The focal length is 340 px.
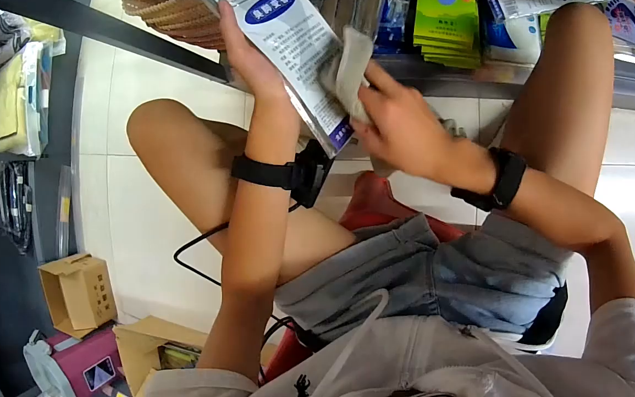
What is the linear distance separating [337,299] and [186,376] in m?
0.21

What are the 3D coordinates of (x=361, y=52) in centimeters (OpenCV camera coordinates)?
(3.9, -13.5, 29.1)

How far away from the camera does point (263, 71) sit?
0.924 ft

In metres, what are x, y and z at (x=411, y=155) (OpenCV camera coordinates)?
(0.081, -0.037, 0.282)

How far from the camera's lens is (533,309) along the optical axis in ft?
1.04

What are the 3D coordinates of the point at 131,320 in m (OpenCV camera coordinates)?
(-0.707, 0.467, 1.072)

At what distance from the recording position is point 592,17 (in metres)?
0.24

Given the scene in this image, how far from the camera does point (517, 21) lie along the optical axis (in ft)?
1.39

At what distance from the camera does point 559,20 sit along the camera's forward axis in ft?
0.92

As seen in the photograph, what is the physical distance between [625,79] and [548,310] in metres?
0.48

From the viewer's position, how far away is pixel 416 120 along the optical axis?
10.73 inches

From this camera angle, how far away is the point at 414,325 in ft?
1.01

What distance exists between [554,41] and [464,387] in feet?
1.23

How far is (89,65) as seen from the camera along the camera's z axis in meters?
1.03

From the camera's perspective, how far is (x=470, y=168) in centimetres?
28.0
